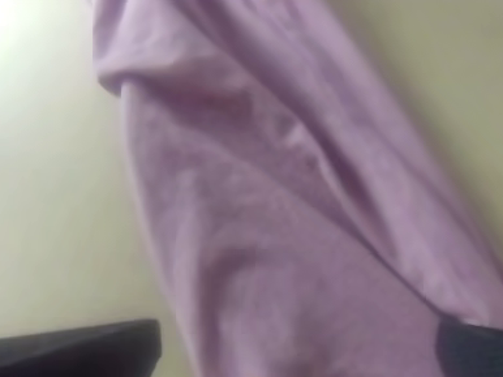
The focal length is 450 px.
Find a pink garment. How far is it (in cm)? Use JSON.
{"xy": [316, 238], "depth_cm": 19.8}
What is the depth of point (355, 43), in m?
0.239
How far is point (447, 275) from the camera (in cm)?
19.6
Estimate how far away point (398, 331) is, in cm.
18.5
